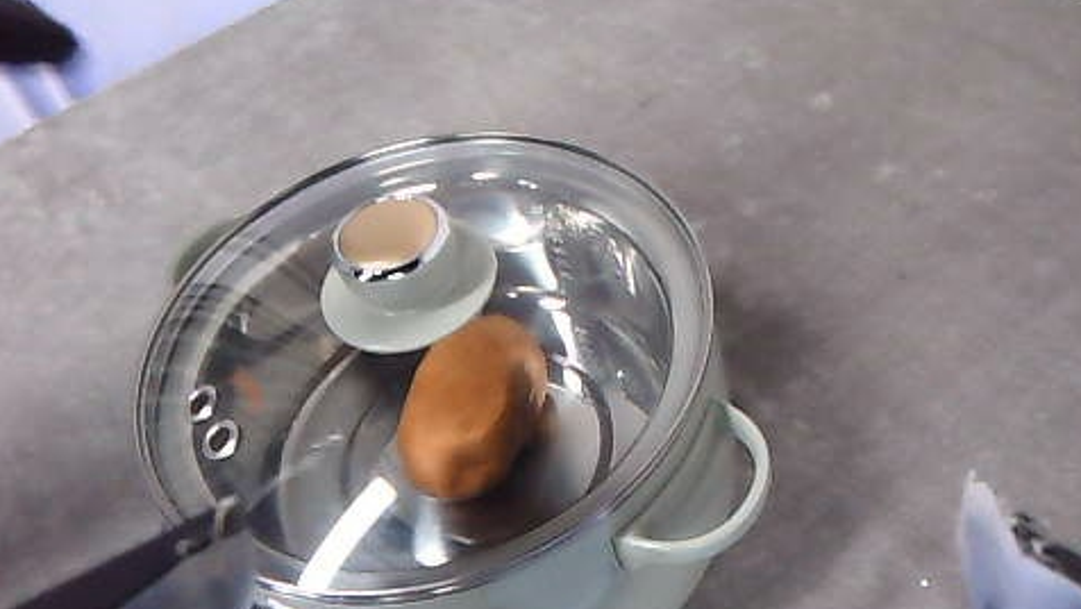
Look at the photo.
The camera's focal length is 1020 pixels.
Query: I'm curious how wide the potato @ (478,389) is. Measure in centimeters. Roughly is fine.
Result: 6
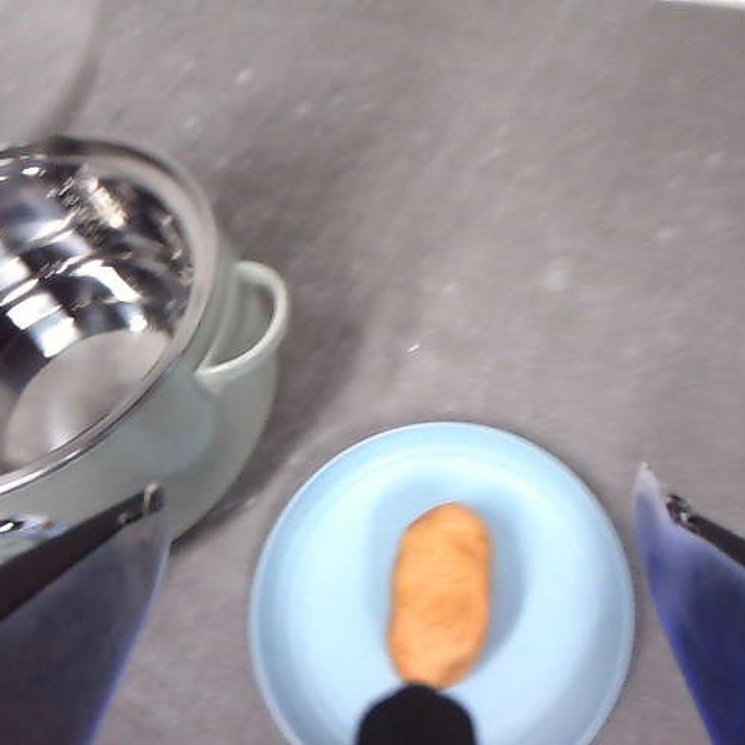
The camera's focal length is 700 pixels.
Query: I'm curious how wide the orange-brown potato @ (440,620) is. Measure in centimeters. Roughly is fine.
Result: 5
